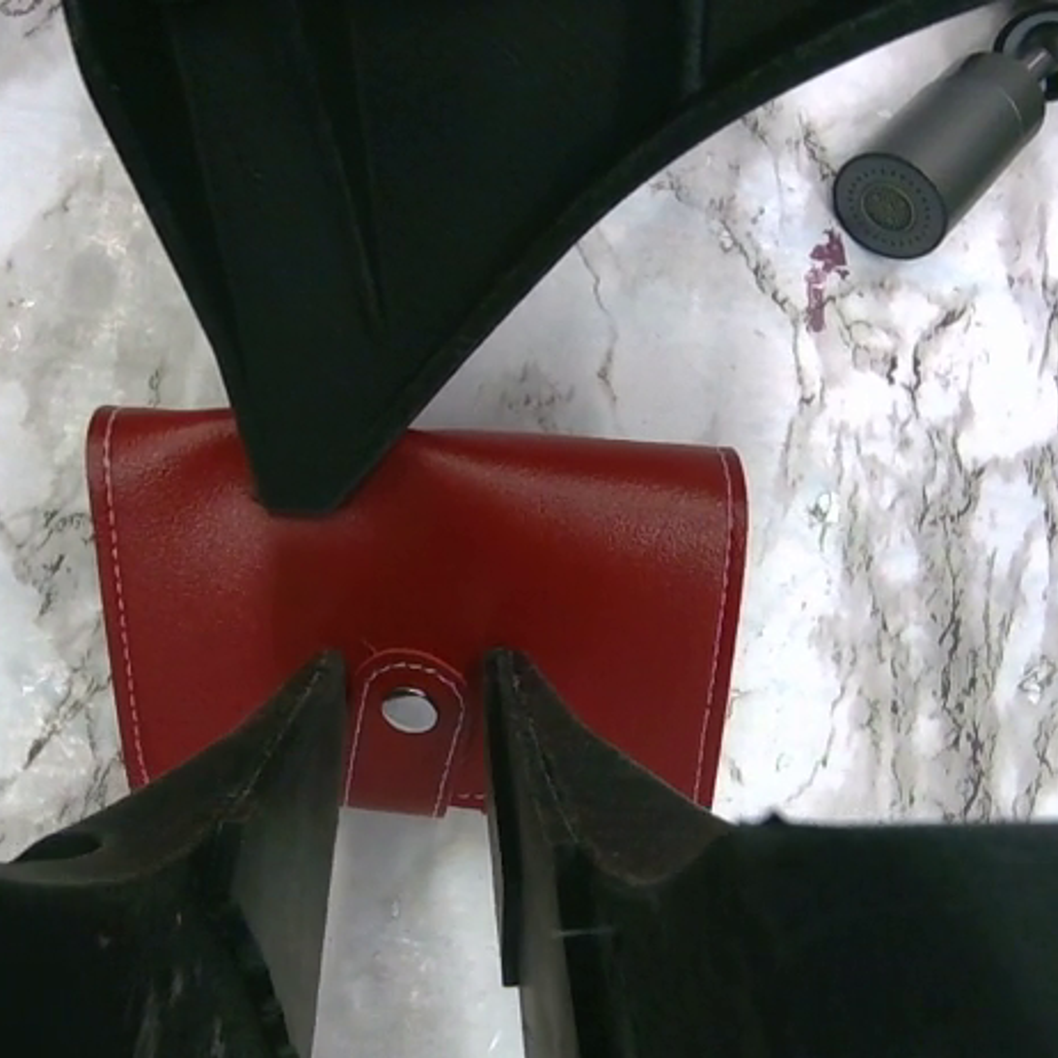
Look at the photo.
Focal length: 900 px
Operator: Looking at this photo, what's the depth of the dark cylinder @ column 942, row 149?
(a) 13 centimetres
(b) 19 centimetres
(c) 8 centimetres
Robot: (b) 19 centimetres
